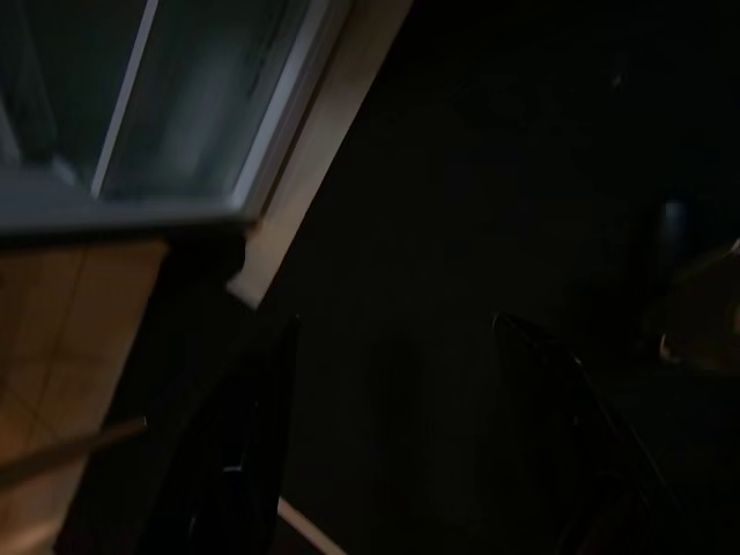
camera-to-pixel x=556, y=341 distance (millimetres): 90
depth of pixel x=287, y=106 (millimetres): 651
measured depth of pixel x=7, y=327 (millimetres): 1216
line length pixel x=396, y=220 to pixel x=287, y=106 (millimetres): 220
